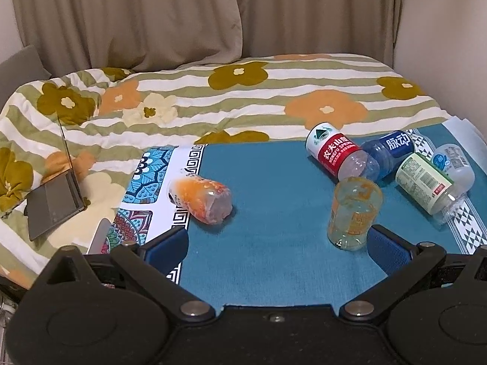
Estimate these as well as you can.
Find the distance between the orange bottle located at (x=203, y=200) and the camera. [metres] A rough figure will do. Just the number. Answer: 0.35
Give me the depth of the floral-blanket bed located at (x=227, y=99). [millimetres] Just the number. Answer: 1041
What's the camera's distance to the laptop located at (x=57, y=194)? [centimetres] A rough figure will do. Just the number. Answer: 67
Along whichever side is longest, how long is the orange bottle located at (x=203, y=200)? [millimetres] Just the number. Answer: 90
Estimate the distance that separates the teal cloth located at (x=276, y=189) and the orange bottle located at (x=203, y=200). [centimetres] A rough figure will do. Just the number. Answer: 13
